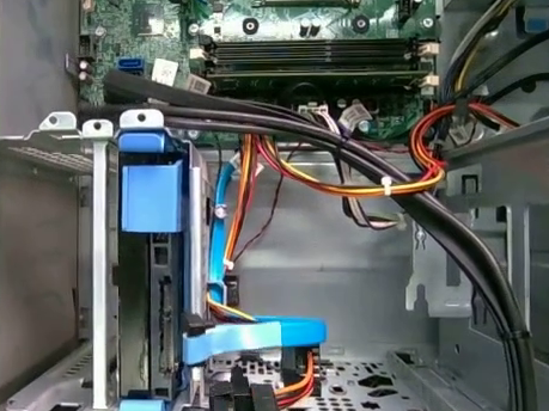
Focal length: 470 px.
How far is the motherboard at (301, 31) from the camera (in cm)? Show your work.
True span ≈ 24.4 cm
Edges: (80, 31), (437, 31)
Apparent span = 437 - 80 = 357 px
Distance from the camera = focal length · true span / apparent span = 470 · 24.4 / 357 = 32.1 cm
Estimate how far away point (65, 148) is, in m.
0.218
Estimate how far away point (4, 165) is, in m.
0.230
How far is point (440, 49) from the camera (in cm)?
32.3
